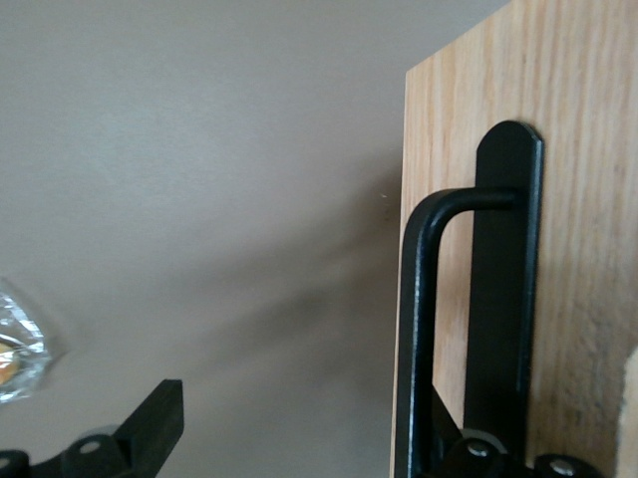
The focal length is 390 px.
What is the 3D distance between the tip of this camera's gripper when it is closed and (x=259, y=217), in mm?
207

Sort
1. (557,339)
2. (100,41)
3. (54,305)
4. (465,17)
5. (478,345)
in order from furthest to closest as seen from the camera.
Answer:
(465,17), (54,305), (100,41), (478,345), (557,339)

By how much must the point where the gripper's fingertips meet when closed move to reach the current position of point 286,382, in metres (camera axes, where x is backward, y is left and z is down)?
(-0.217, 0.023, 0.084)

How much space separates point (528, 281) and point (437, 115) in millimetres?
84

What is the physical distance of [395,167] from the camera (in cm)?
37.2

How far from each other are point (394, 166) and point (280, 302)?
16.9cm

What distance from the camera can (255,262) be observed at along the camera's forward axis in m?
0.35

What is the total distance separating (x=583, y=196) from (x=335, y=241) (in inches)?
10.64

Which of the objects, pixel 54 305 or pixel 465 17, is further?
pixel 465 17

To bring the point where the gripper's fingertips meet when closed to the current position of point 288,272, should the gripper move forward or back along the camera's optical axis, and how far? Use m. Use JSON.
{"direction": "forward", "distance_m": 0.201}

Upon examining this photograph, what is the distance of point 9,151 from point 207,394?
261 millimetres

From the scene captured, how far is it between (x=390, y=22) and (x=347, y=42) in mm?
45

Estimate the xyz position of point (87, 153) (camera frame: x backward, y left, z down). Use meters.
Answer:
(-0.311, 0.190, -0.073)

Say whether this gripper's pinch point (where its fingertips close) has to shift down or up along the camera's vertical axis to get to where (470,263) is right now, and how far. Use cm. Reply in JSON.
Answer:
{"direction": "up", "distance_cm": 4.5}

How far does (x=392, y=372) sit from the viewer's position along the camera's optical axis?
0.41m

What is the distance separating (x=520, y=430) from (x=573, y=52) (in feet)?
0.38

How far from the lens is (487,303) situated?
0.448 ft

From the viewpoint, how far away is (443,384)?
163 mm

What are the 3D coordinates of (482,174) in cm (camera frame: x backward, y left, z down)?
(-13.7, -5.7, -2.5)

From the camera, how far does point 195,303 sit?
13.72 inches

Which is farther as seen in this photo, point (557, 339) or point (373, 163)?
point (373, 163)

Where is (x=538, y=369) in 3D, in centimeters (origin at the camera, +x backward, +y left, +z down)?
(-12.0, -6.8, 3.9)

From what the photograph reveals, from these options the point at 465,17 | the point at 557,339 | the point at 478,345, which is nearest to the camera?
the point at 557,339

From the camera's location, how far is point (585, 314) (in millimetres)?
106

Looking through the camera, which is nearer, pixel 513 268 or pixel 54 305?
pixel 513 268

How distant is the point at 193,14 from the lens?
0.31 meters

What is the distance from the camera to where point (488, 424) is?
5.36 inches
